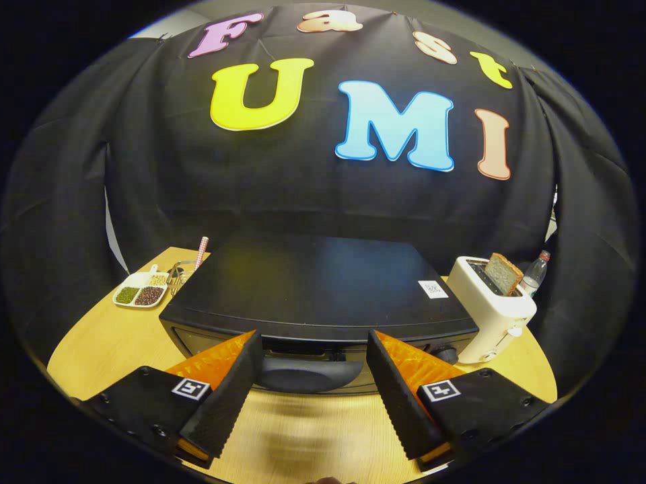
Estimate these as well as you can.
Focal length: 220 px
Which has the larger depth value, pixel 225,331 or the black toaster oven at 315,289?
The black toaster oven at 315,289.
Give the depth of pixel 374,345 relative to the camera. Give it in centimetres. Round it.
12 cm.
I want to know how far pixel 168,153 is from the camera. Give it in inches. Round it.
20 in.
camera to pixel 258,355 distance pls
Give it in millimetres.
123 mm.
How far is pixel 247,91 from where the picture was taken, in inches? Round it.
18 in.
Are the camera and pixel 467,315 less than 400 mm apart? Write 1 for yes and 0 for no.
1
